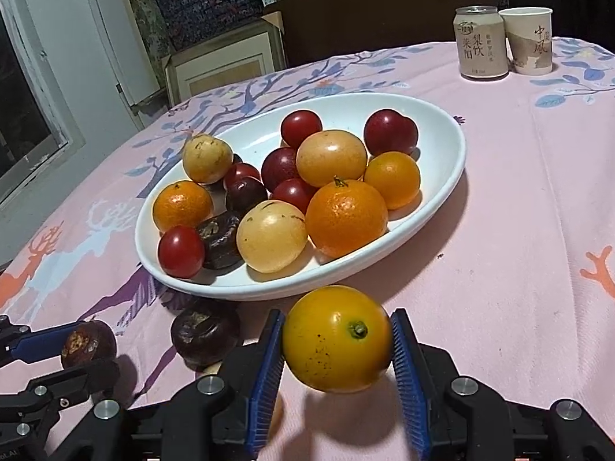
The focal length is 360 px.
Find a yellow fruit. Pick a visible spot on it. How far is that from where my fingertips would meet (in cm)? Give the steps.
Where the fingertips would meet: at (342, 327), depth ≈ 12.9 cm
Yellow fruit: at (337, 338), depth ≈ 9.8 cm
Ahead = object depth - fingertip depth = 9.8 - 12.9 = -3.1 cm
Right of the fingertips ≈ -0.2 cm
Down from the fingertips ≈ -0.6 cm
Total distance = sqrt(ahead^2 + right^2 + down^2) = sqrt((-3.1)^2 + (-0.2)^2 + (-0.6)^2) = 3.2 cm
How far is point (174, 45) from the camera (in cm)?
150.5
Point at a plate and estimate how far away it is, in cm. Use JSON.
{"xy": [444, 136], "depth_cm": 24.8}
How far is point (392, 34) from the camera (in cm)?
116.6
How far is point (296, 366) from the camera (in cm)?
10.1
